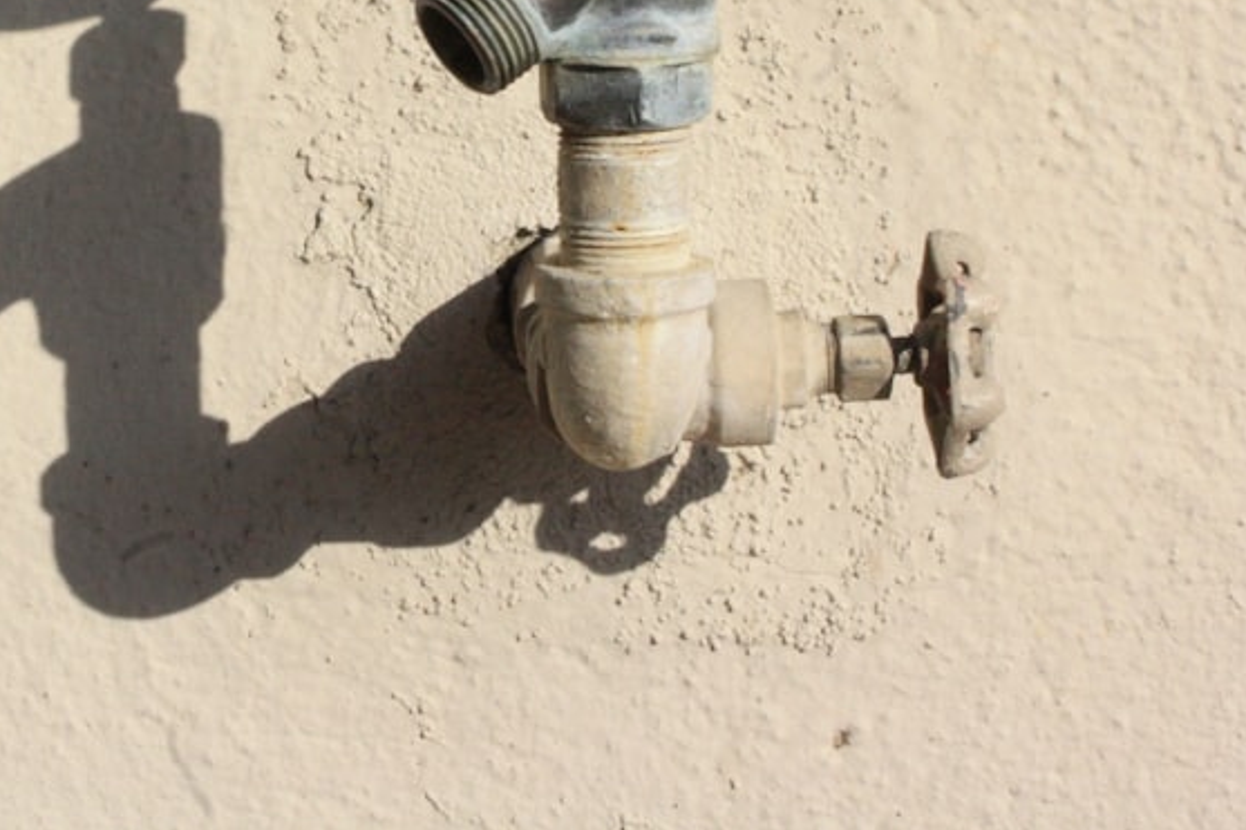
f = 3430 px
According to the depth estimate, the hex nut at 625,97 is 0.775 metres from the camera.
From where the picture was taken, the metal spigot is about 0.777 metres away.
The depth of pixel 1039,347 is 0.857 metres.
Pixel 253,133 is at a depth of 0.863 metres.
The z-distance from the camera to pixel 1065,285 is 0.855 metres.
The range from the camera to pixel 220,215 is 0.867 metres.
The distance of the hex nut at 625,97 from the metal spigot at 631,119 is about 0.006 metres.
